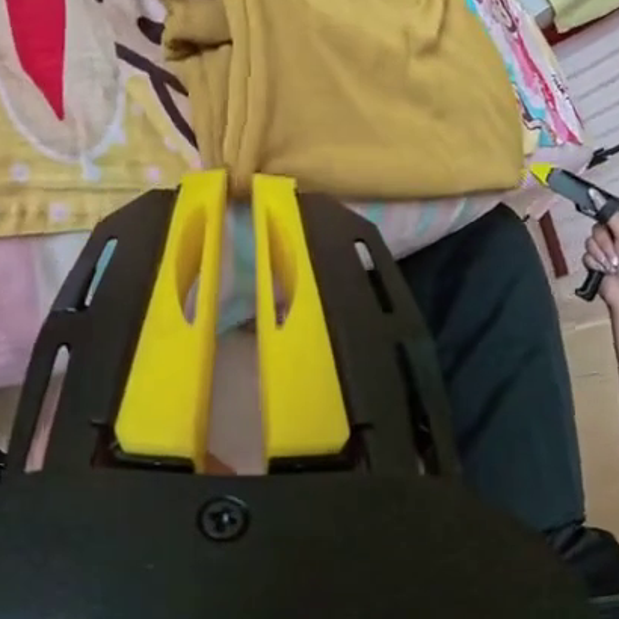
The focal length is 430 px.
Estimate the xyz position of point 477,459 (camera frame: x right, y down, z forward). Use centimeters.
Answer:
(18.9, 17.5, 46.5)

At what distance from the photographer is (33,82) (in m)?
0.14

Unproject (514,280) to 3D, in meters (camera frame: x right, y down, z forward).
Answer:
(0.267, -0.026, 0.533)

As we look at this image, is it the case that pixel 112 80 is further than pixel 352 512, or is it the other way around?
pixel 112 80

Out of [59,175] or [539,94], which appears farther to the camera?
[539,94]

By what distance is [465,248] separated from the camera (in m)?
0.57

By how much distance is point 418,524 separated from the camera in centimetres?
5.8

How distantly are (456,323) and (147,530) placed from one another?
1.743ft

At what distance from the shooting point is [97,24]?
162mm

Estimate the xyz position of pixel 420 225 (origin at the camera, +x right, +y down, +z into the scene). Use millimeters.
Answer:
(106, -75, 393)

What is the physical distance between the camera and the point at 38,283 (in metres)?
0.16

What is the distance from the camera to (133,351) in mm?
75

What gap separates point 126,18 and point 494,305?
506 mm

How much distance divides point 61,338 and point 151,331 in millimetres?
18

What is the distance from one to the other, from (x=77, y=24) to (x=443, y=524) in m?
0.23

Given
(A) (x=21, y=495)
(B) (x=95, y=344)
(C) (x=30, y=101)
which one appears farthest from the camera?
(C) (x=30, y=101)

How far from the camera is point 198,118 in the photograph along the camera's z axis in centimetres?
19.9

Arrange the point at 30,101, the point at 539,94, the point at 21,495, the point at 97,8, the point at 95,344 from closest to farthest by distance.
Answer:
the point at 21,495
the point at 95,344
the point at 30,101
the point at 97,8
the point at 539,94

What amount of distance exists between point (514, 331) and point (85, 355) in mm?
525

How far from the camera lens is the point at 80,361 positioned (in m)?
0.07

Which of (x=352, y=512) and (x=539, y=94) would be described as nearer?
(x=352, y=512)

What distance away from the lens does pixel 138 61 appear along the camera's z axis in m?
0.18

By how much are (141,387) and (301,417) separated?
0.03 metres
